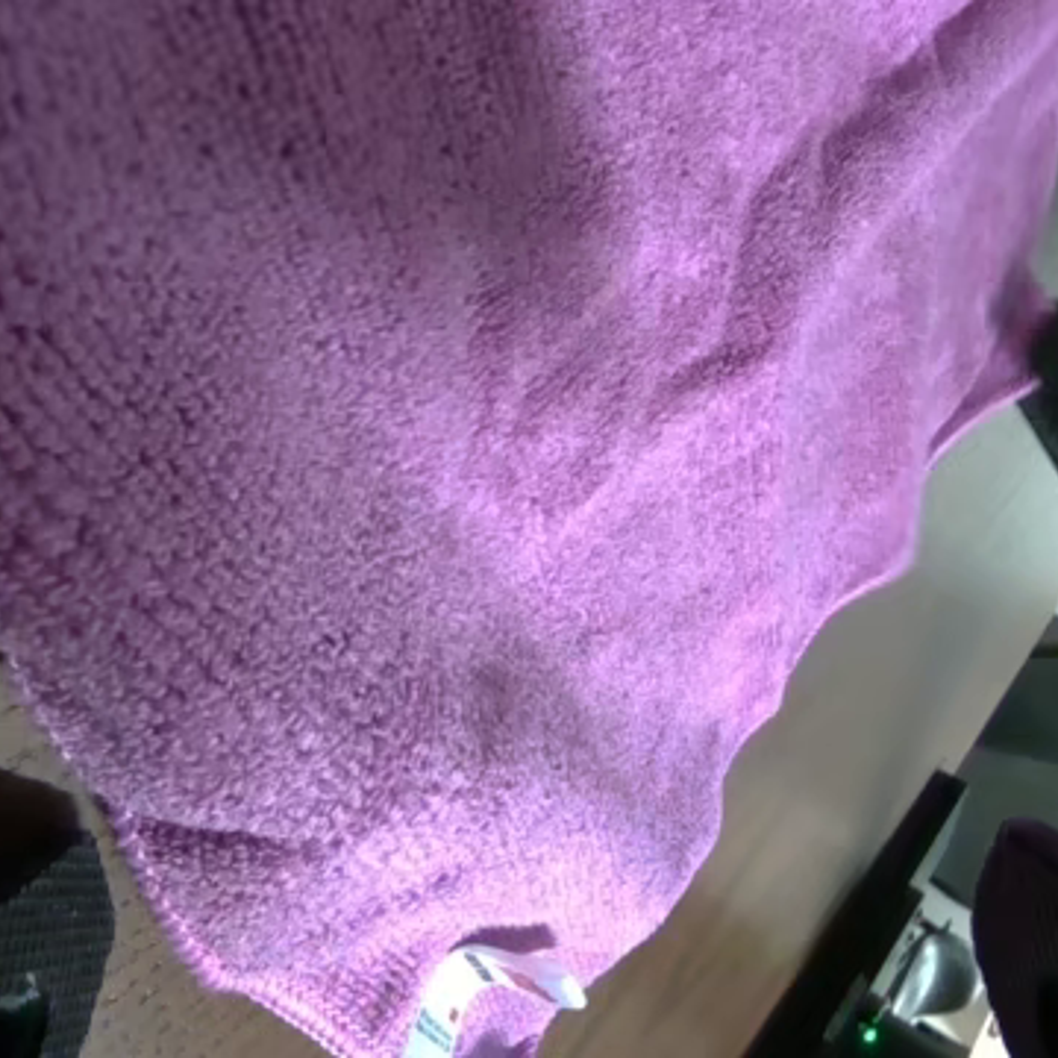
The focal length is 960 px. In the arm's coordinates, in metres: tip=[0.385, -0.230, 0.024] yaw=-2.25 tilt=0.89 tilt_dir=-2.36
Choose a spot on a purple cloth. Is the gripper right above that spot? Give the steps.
Purple cloth: at (392, 351)
Spot straight below the gripper: (368, 772)
Offset right in the picture ≈ 0.012 m
Offset up in the picture ≈ 0.044 m
Picture right, in the arm's axes = (cos(yaw), sin(yaw)) = (cos(-2.25), sin(-2.25)) = (-0.628, -0.778)
Picture up, in the arm's axes = (-sin(yaw), cos(yaw)) = (0.778, -0.628)
Move = offset right · picture right + offset up · picture up = 0.012 · (-0.628, -0.778) + 0.044 · (0.778, -0.628) = (0.027, -0.037) m
New position = tip + move = (0.385, -0.230) + (0.027, -0.037) = (0.412, -0.267) m
Length of the move = √(0.027² + (-0.037)²) = 0.046 m
Lined up (within 0.02 m)? 0.046 ≥ 0.02, so no
